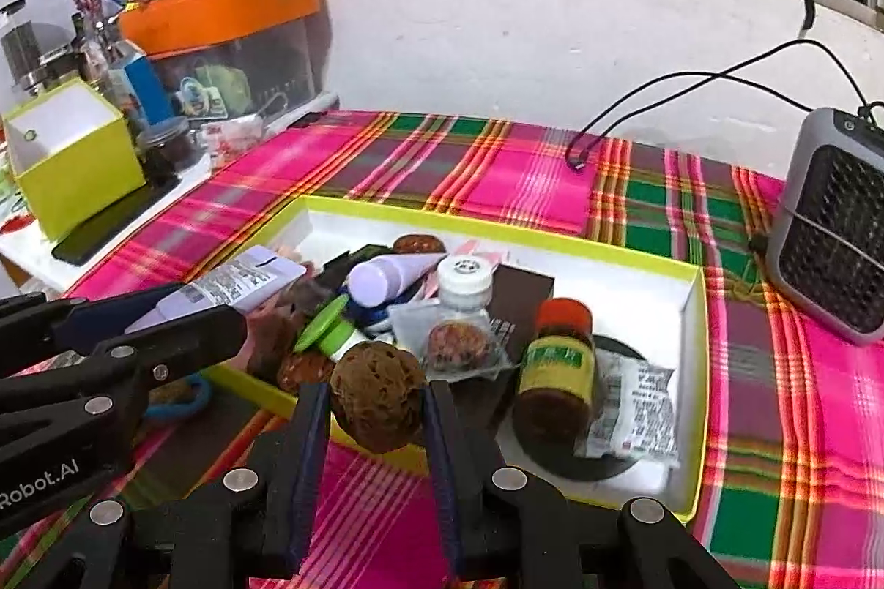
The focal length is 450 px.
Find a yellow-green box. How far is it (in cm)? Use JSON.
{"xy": [72, 158], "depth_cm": 40.0}
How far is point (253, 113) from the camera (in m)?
0.57
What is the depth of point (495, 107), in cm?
58.3
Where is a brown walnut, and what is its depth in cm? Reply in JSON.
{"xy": [376, 406], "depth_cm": 11.5}
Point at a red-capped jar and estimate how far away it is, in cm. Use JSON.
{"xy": [556, 366], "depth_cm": 16.2}
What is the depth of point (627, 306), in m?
0.24
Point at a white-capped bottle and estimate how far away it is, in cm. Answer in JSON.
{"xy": [461, 281], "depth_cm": 21.2}
